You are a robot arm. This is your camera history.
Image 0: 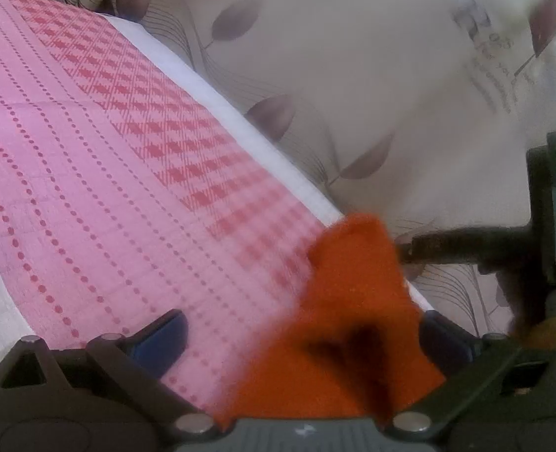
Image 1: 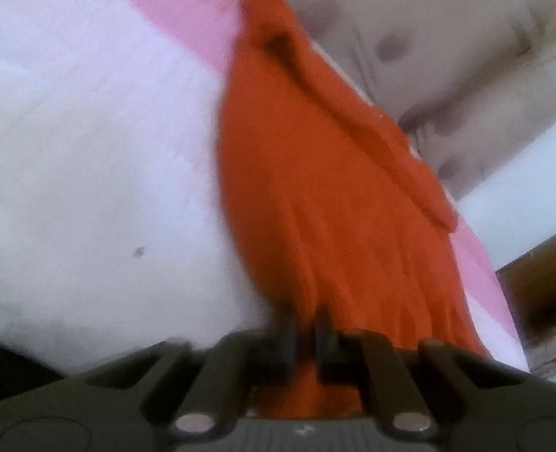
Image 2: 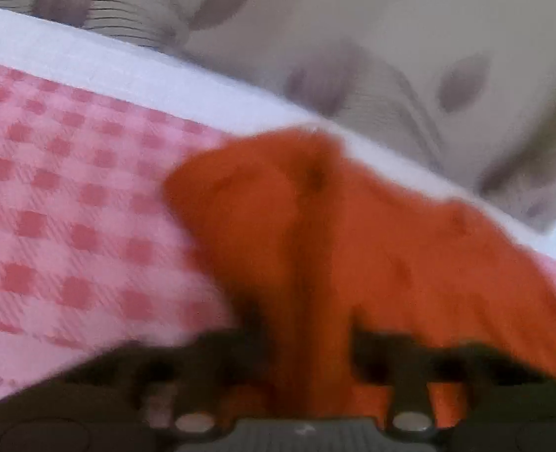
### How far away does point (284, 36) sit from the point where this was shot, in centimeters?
23.3 cm

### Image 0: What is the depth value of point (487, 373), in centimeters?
6.8 cm

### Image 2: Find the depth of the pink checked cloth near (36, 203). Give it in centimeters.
13.2 cm

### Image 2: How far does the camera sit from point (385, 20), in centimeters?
23.0 cm

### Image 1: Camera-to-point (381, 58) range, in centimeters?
57.8 cm

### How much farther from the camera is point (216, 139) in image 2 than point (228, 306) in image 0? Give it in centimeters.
3.9 cm

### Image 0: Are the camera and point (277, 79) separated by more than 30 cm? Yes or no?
yes

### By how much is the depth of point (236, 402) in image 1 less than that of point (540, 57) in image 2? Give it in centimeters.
18.4 cm

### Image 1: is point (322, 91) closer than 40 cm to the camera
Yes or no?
yes

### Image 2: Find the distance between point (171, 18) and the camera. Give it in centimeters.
20.9 cm

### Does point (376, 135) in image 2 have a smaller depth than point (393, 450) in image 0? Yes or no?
no

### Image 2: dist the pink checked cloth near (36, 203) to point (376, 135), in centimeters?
27.7 cm

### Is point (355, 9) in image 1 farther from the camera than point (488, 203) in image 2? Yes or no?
yes

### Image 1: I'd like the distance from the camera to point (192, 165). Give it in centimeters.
17.6 cm

